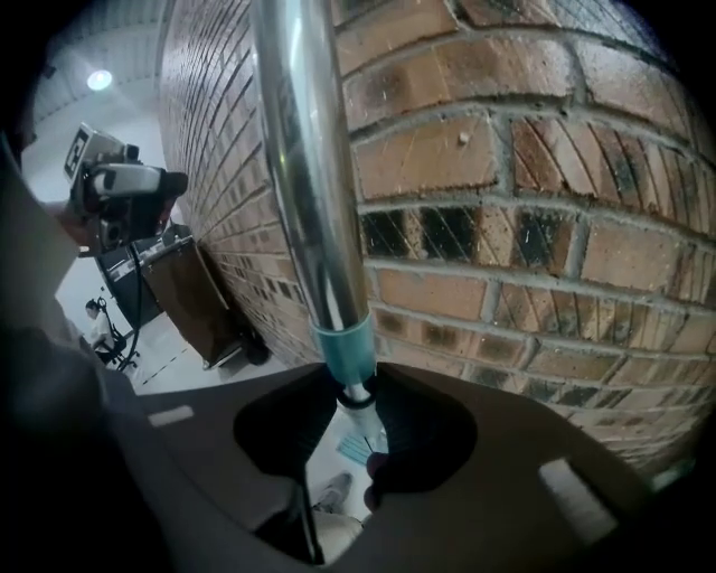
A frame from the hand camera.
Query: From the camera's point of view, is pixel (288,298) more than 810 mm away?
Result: No.
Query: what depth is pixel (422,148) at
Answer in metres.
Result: 0.104 m.
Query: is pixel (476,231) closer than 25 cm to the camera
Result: Yes.
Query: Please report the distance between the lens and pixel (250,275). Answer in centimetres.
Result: Roughly 53.4 cm.
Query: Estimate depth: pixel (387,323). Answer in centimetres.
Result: It's roughly 23.2 cm from the lens.
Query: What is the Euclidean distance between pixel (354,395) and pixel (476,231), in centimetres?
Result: ~14.5 cm
